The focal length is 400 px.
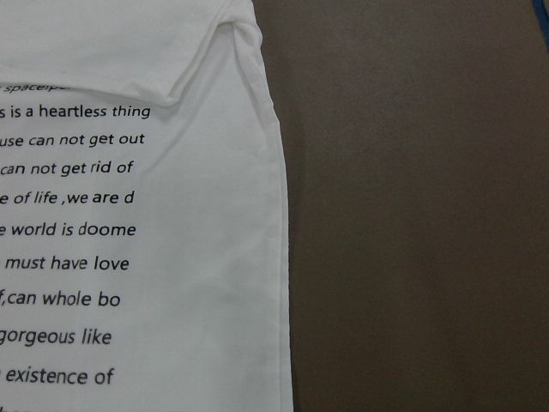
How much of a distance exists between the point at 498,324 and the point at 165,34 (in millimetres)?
306

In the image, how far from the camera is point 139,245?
0.26m

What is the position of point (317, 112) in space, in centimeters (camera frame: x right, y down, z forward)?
(3.0, -6.5, 28.1)

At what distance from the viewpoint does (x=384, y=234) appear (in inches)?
9.78

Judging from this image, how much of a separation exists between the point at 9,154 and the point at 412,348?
298mm

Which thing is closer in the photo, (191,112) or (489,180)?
(489,180)

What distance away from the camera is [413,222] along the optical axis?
24.9 centimetres

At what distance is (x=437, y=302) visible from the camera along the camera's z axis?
0.23 meters

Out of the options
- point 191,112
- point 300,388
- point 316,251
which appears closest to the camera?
point 300,388

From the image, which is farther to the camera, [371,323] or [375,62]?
[375,62]

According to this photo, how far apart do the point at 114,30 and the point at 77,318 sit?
220 mm

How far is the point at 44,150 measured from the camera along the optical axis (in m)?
0.28

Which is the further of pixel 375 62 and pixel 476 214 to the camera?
pixel 375 62

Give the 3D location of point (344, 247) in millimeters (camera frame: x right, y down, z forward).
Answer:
(43, 27, 248)

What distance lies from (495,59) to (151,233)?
0.27 m

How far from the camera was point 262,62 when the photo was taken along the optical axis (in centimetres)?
29.1

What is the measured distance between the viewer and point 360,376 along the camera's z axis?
22.3 centimetres

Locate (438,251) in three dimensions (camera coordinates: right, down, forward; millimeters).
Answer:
(100, 28, 243)

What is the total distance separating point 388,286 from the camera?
0.781 ft

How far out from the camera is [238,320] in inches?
9.30

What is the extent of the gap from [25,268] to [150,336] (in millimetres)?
95

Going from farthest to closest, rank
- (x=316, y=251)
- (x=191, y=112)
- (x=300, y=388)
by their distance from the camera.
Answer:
1. (x=191, y=112)
2. (x=316, y=251)
3. (x=300, y=388)

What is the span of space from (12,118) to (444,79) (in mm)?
315
